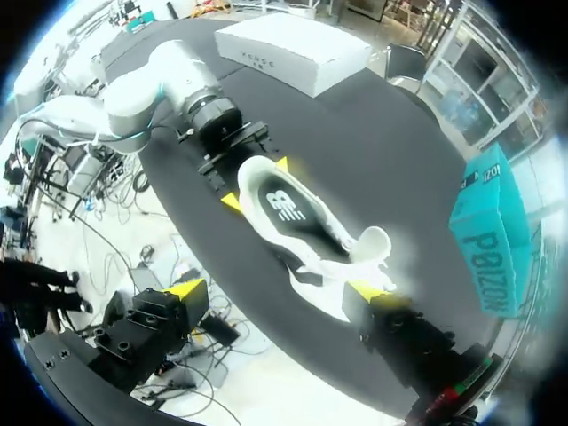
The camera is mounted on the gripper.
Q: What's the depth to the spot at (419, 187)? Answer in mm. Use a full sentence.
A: From where the picture was taken, the spot at (419, 187) is about 323 millimeters away.
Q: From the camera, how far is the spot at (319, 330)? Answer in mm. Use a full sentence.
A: The spot at (319, 330) sits 268 millimeters from the camera.
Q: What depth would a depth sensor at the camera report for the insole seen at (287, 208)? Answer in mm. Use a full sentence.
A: From the look of it, the insole seen at (287, 208) is 262 millimeters from the camera.
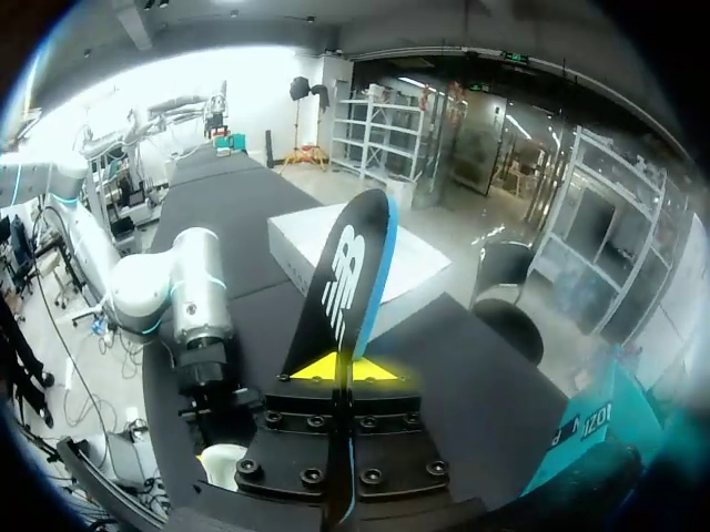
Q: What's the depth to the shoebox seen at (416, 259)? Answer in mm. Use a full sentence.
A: From where the picture was taken, the shoebox seen at (416, 259) is about 488 millimeters away.
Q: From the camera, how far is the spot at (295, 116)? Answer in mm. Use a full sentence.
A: The spot at (295, 116) sits 3923 millimeters from the camera.
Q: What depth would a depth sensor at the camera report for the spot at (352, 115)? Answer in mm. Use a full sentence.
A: From the look of it, the spot at (352, 115) is 3997 millimeters from the camera.
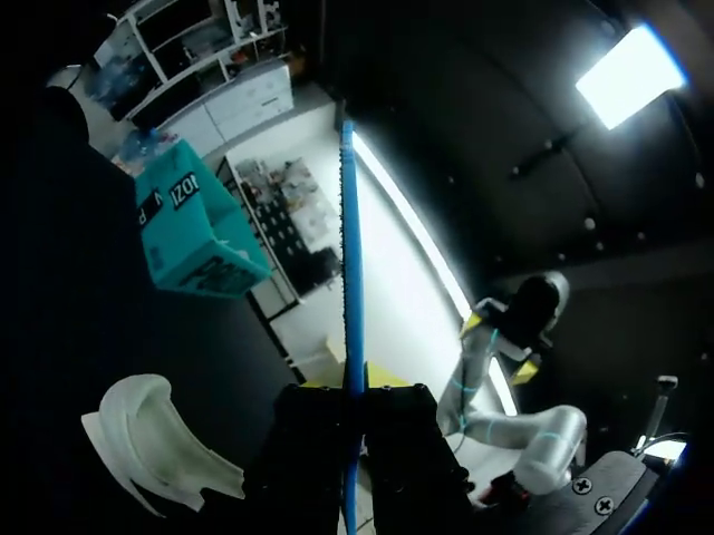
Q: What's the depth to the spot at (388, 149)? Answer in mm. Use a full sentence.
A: From where the picture was taken, the spot at (388, 149) is about 3274 millimeters away.
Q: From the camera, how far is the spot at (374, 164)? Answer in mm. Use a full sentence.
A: The spot at (374, 164) sits 3018 millimeters from the camera.
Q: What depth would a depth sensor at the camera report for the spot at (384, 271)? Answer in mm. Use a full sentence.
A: From the look of it, the spot at (384, 271) is 3220 millimeters from the camera.
